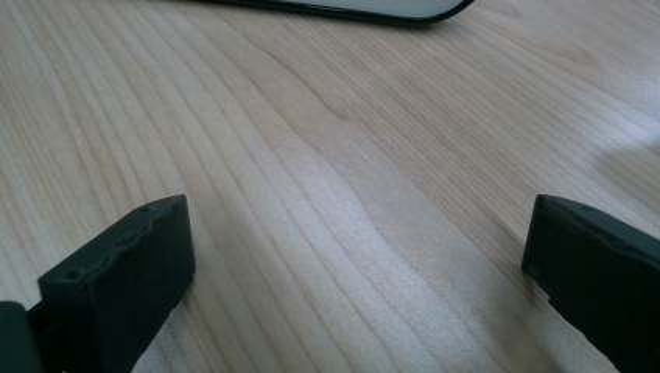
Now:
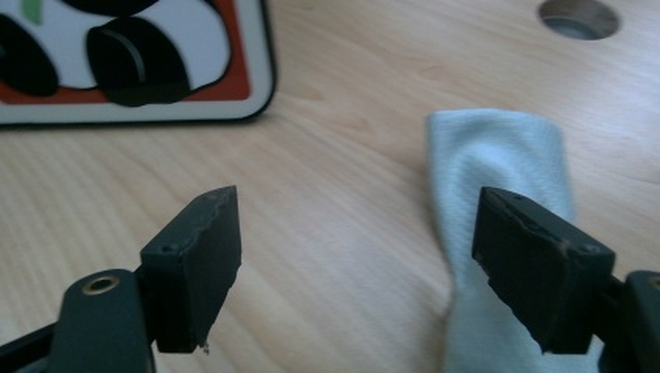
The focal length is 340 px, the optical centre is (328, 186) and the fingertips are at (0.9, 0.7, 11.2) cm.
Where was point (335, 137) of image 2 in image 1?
[546, 67]
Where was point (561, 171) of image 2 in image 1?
out of view
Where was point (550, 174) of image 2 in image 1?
out of view
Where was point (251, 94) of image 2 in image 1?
out of view
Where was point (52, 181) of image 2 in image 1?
[151, 59]
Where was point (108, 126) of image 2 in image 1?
[224, 3]
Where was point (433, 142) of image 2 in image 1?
out of view
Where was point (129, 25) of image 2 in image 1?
out of view
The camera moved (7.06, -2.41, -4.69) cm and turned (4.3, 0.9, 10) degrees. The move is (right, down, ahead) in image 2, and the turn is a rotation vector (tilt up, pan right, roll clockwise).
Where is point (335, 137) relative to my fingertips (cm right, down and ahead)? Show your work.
Match in image 1: (546, 67)
Lens distortion: small
With the camera's turn undone = (546, 67) rotated by (-4.3, -0.9, -10) degrees = (512, 62)
Parallax in x = 512 − 335 = 177 px
Pixels from centre = 512 − 328 = 184 px
Depth = (focal length × move right − pixels from centre × move ahead) ÷ parallax = (340 × 7.06 − 184 × (-4.69)) ÷ 177 = (2400.4 − (-862.96)) ÷ 177 = 3263.36 ÷ 177 = 18.4 cm
Right of the camera = (x − centre x) × depth ÷ focal length = (335 − 328) × 18.4 ÷ 340 = 0.4 cm
Down from the camera = (y − centre y) × depth ÷ focal length = (137 − 186) × 18.4 ÷ 340 = -2.7 cm
From the fingertips = (right, down, depth) − fingertips = (0.4, -2.7, 18.4) − (0.9, 0.7, 11.2) = (-0.5, -3.4, 7.2) cm
Between the fingers? no
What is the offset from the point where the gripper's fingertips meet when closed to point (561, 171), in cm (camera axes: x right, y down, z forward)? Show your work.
Match in image 1: out of view, so can't triangulate
Estimated depth ≈ 13.6 cm
Right of the camera = (x − centre x) × depth ÷ focal length = (561 − 328) × 13.6 ÷ 340 = 9.3 cm
Down from the camera = (y − centre y) × depth ÷ focal length = (171 − 186) × 13.6 ÷ 340 = -0.6 cm
From the fingertips = (right, down, depth) − fingertips = (9.3, -0.6, 13.6) − (0.9, 0.7, 11.2) = (8.4, -1.3, 2.4) cm
Between the fingers? no
